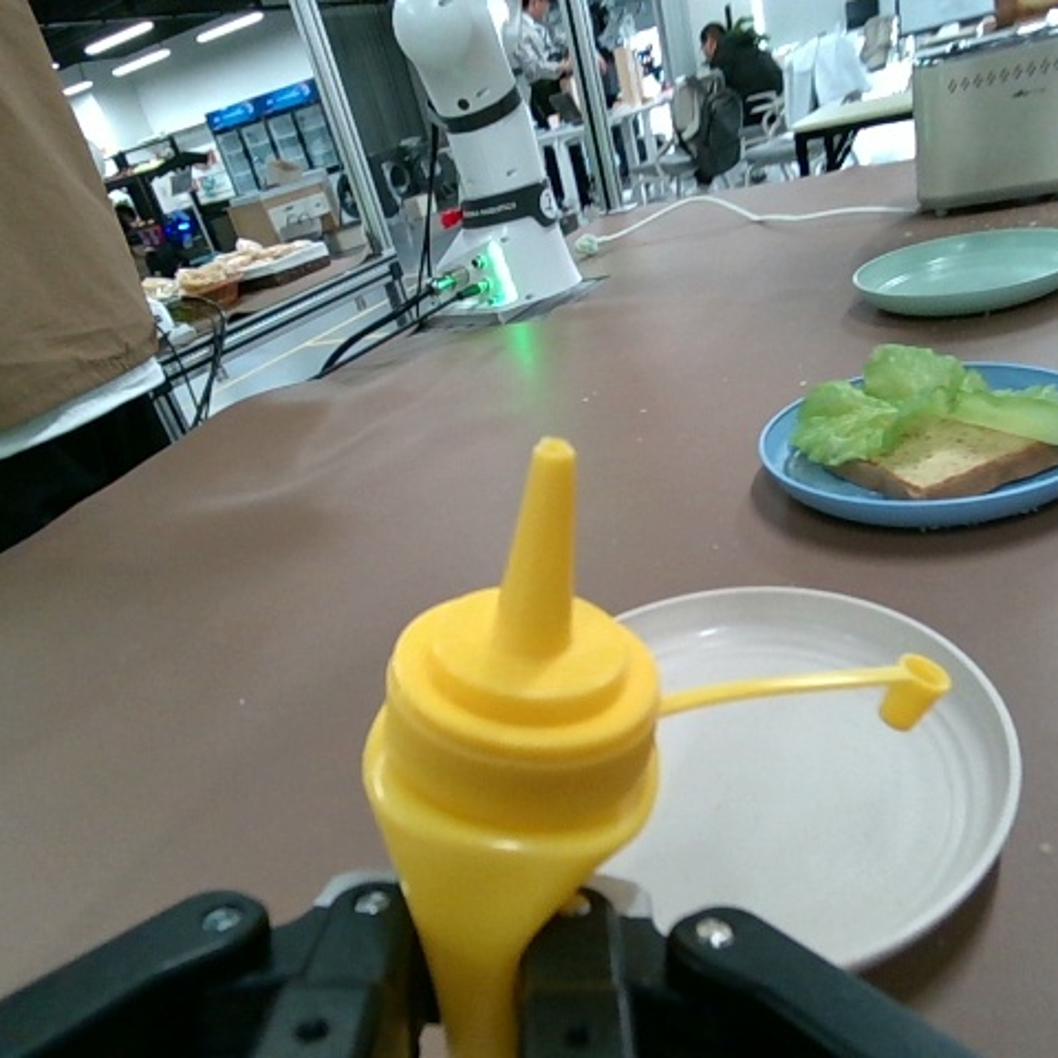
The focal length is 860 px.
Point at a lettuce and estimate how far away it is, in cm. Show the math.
Position in the image: (915, 386)
Opposite edges: (800, 409), (1055, 388)
Span in pixels = √((1055 − 800)² + (409 − 388)²) = 256 px
True span ≈ 14.3 cm
Distance = focal length × true span ÷ span in pixels = 860 × 14.3 ÷ 256 = 48.0 cm
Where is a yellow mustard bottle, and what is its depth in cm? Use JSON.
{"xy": [508, 750], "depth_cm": 10.6}
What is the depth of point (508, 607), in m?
0.115
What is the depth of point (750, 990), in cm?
9.9
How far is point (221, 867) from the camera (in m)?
0.347
